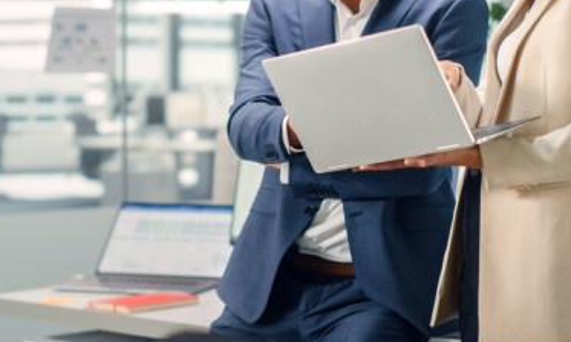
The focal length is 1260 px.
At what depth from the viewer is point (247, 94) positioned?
2.28 m

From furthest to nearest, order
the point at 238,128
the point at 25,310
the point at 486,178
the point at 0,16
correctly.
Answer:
the point at 0,16, the point at 25,310, the point at 238,128, the point at 486,178

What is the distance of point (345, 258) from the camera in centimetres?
221

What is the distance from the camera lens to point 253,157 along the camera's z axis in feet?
7.09

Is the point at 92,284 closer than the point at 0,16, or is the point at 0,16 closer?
the point at 92,284

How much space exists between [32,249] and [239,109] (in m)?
2.75

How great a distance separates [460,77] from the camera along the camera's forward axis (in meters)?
1.92

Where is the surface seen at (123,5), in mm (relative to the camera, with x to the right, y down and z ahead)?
(-650, -662, 5034)

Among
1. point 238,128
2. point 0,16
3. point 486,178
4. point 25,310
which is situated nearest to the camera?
point 486,178

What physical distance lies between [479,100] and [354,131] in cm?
23

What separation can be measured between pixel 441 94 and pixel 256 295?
647mm

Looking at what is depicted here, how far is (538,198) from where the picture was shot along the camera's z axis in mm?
1784

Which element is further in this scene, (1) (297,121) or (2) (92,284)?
(2) (92,284)

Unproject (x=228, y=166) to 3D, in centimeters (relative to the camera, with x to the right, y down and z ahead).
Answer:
(-17, -1, 380)

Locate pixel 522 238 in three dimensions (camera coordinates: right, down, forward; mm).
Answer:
(336, 95, 1786)

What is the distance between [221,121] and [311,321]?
312 centimetres

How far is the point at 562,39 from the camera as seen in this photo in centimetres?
178

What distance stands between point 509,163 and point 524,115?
10 cm

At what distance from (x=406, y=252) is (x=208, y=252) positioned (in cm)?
109

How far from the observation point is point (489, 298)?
1.81m

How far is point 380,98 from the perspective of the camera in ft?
5.93

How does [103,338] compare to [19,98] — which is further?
[19,98]

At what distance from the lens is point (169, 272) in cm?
315
